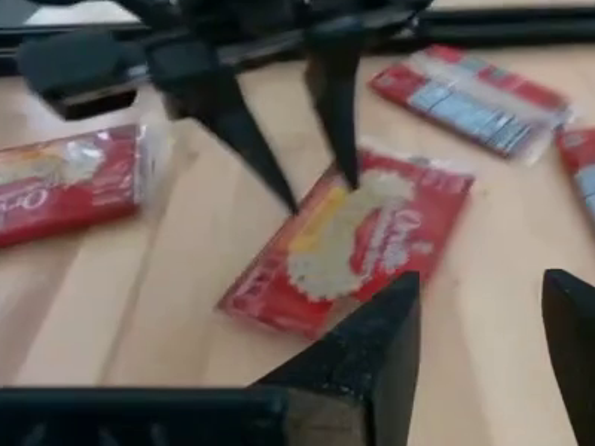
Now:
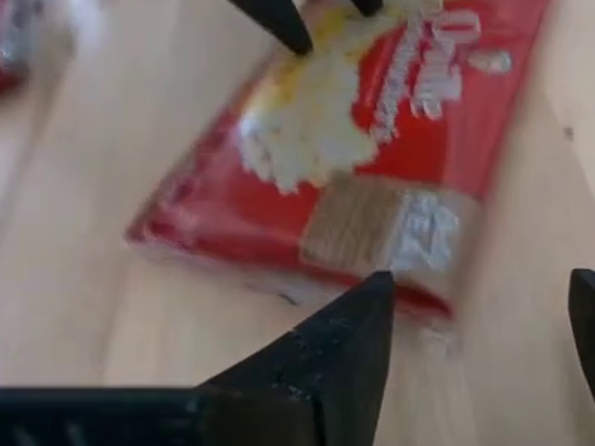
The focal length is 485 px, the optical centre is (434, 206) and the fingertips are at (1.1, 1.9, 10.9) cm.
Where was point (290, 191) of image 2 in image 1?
[314, 300]
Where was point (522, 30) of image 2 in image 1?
[442, 231]
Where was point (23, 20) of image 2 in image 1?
[145, 172]
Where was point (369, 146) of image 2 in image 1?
[357, 282]
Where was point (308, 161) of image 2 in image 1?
[324, 285]
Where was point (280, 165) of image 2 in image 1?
[309, 285]
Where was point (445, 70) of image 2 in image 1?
[399, 247]
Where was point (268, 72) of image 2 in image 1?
[298, 230]
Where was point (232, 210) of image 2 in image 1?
[281, 305]
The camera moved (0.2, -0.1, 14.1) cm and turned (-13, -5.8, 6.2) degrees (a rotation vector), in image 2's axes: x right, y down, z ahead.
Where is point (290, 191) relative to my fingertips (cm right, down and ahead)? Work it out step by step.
Same point in image 1: (314, 300)
Lens distortion: small
Without the rotation = (314, 300) rotated by (13, 5.8, -6.2) degrees = (371, 197)
Parallax in x = 371 - 290 = 81 px
Pixels from centre = 371 - 434 = -63 px
Depth = (focal length * move right - pixels from centre * move ahead) / parallax = (485 * 0.2 - (-63) * 14.1) / 81 = (97 - (-888.3)) / 81 = 985.3 / 81 = 12.2 cm
Right of the camera = (x - centre x) * depth / focal length = (290 - 434) * 12.2 / 485 = -3.6 cm
Down from the camera = (y - centre y) * depth / focal length = (191 - 206) * 12.2 / 485 = -0.4 cm
From the fingertips = (right, down, depth) - fingertips = (-3.6, -0.4, 12.2) - (1.1, 1.9, 10.9) = (-4.7, -2.3, 1.3) cm
Is that point where the fingertips would close? no
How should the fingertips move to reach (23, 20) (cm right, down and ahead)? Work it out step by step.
Same point in image 1: (145, 172)
Lens distortion: small
Without the rotation = (145, 172) rotated by (13, 5.8, -6.2) degrees = (192, 92)
Parallax in x = 192 - 23 = 169 px
Pixels from centre = 192 - 434 = -242 px
Depth = (focal length * move right - pixels from centre * move ahead) / parallax = (485 * 0.2 - (-242) * 14.1) / 169 = (97 - (-3412.2)) / 169 = 3509.2 / 169 = 20.8 cm
Right of the camera ~ -17.9 cm
Down from the camera ~ -8.1 cm
From the fingertips = (right, down, depth) - fingertips = (-17.9, -8.1, 20.8) - (1.1, 1.9, 10.9) = (-19.0, -10.0, 9.9) cm
Is that point where the fingertips would close? no
